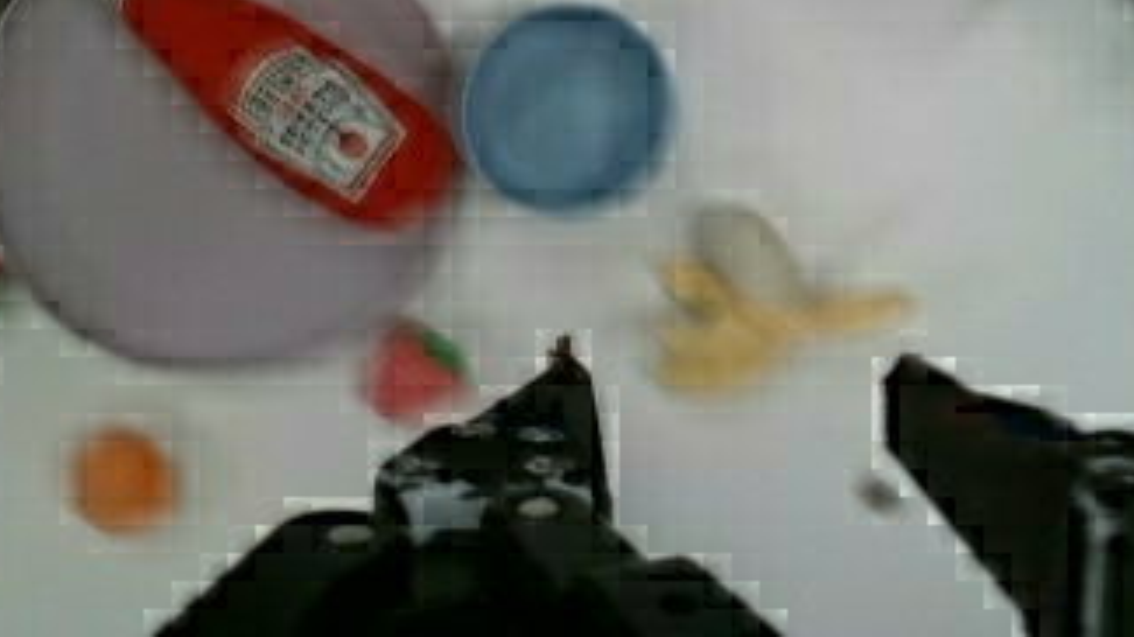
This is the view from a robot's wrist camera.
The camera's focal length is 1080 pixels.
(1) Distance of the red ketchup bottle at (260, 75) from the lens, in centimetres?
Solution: About 53.2 cm
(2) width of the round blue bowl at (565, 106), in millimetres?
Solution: About 107 mm
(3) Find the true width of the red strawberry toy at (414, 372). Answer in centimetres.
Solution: About 5.1 cm
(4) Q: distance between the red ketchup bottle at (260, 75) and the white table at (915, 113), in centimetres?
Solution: About 33.9 cm
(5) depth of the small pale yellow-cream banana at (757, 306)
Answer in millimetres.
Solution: About 558 mm
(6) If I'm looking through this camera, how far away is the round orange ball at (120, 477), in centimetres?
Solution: About 55.0 cm
